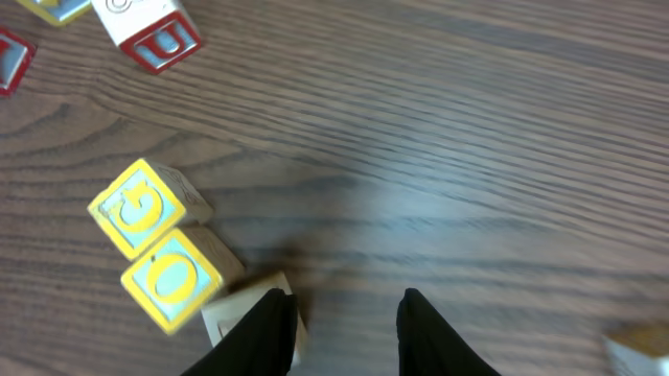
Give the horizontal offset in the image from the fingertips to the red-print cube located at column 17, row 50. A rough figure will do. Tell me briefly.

Best guess: 156 millimeters to the left.

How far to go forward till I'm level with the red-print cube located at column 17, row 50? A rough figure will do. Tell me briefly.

The red-print cube located at column 17, row 50: 108 millimeters.

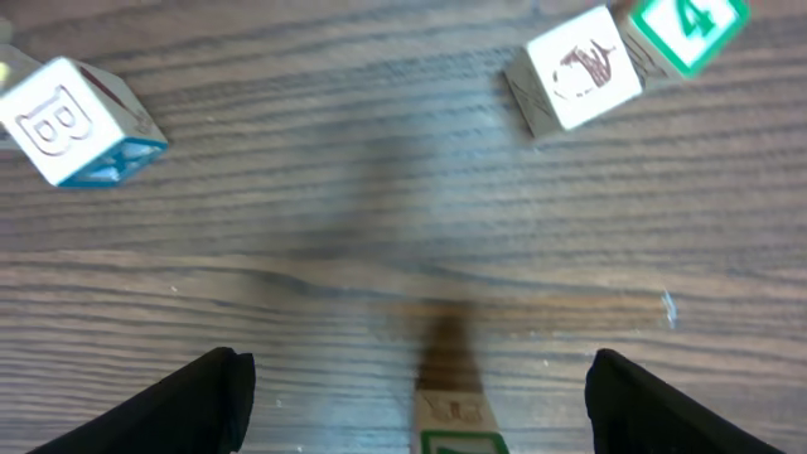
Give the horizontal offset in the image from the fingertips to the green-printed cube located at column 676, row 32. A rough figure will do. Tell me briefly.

Best guess: 88 millimeters to the right.

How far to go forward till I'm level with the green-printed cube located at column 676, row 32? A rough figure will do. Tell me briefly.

The green-printed cube located at column 676, row 32: 75 millimeters.

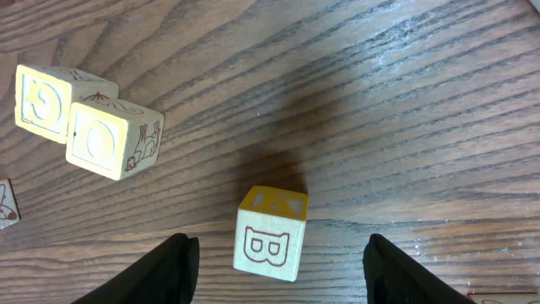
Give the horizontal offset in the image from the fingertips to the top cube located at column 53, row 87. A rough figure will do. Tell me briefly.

Best guess: 97 millimeters to the left.

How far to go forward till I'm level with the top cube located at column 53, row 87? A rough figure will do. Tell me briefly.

The top cube located at column 53, row 87: 51 millimeters.

